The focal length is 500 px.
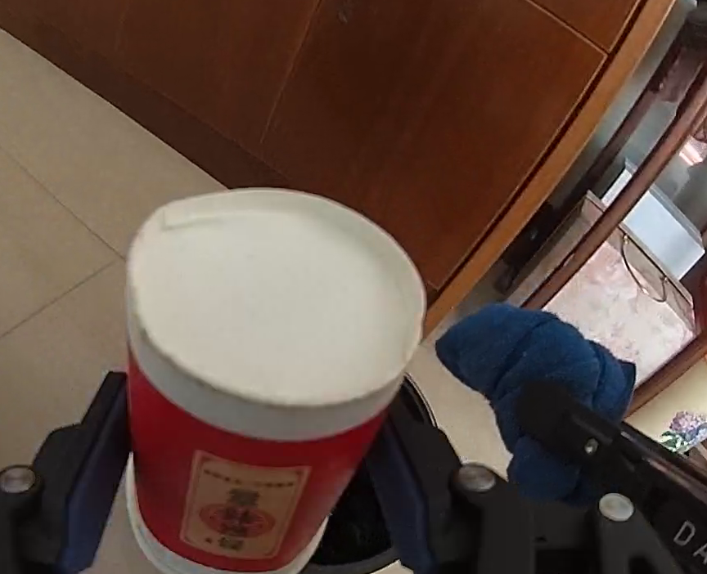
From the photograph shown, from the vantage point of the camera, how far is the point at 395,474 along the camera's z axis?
9.5cm

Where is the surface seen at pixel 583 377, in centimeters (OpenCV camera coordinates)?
(8.1, 3.1, 15.9)

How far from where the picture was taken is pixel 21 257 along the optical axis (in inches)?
24.29

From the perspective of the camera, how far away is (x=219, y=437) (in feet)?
0.248

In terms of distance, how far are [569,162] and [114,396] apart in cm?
65.2

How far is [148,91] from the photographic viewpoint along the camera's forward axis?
2.823 ft

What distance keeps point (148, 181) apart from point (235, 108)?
0.685 ft

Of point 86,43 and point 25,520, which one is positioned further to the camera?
point 86,43

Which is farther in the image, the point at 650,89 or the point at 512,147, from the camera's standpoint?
the point at 650,89

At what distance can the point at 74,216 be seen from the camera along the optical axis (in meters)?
0.710

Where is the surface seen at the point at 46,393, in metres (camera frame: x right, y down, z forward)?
(-0.370, 0.140, 0.522)

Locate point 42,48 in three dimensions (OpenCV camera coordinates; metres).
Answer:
(-0.714, -0.571, 0.918)

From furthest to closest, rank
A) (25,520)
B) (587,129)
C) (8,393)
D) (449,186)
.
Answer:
(449,186) → (587,129) → (8,393) → (25,520)

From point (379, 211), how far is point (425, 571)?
737 millimetres

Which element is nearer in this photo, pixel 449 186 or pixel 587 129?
pixel 587 129

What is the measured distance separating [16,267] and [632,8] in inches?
35.69

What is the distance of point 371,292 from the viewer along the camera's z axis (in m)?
0.086

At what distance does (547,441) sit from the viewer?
14.7 cm

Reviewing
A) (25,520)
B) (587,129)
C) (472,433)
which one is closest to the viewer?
(25,520)

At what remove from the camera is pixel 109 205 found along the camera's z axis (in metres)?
0.756

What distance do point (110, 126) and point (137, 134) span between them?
6.1cm

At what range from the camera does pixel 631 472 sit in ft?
0.379

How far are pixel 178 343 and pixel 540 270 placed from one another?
792 mm
